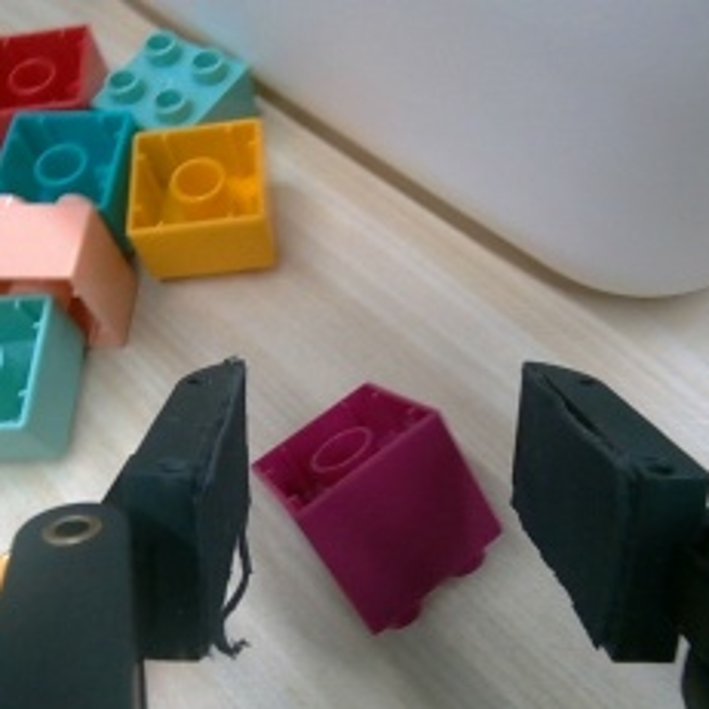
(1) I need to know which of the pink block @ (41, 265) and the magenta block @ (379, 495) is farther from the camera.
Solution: pink block
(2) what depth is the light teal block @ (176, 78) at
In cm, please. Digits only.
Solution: 17.9
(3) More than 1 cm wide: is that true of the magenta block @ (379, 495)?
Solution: yes
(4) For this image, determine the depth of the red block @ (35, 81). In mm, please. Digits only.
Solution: 186
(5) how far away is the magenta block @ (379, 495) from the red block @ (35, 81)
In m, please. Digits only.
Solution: 0.161
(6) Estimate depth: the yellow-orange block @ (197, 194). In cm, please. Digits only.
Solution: 16.6
